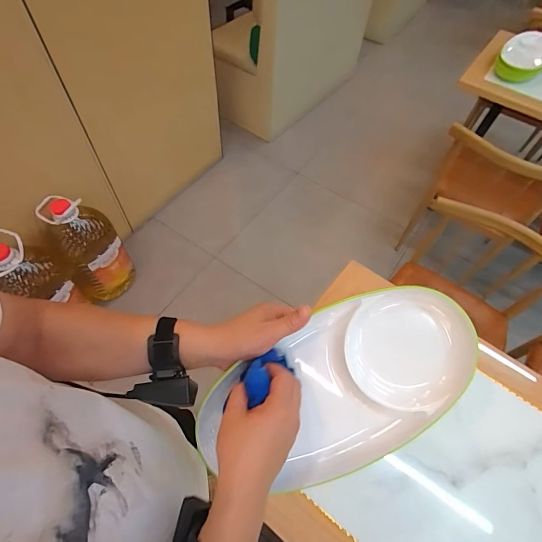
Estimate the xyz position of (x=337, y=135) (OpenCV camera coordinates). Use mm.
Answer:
(417, -859, 2162)

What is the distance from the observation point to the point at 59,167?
1.63m

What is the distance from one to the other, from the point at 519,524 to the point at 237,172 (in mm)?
1749

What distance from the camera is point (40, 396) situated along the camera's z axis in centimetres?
27.5

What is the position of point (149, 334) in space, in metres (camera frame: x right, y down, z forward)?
(-0.144, 0.075, 0.407)

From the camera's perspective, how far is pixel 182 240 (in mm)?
1856

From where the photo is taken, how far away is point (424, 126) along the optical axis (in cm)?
210.4

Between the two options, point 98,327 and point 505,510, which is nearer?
point 98,327

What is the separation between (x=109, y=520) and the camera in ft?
0.99

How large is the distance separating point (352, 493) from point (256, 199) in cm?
147.9

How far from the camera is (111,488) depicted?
31.0 cm

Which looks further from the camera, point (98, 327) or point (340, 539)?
point (340, 539)

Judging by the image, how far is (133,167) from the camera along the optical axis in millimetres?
1703

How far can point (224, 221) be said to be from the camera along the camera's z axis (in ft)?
5.96

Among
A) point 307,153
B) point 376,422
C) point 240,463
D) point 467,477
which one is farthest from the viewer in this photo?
point 307,153

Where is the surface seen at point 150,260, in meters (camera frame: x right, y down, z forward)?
(-0.666, -0.057, 1.883)

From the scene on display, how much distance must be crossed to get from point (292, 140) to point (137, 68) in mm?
1115

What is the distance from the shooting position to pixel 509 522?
0.63 meters

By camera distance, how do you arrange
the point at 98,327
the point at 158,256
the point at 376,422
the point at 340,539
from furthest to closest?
the point at 158,256
the point at 340,539
the point at 376,422
the point at 98,327

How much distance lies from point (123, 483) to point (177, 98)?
1.42 m

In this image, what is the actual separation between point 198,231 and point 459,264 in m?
1.40

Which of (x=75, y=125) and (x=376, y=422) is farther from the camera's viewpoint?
(x=75, y=125)

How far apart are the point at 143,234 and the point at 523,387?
5.606 feet
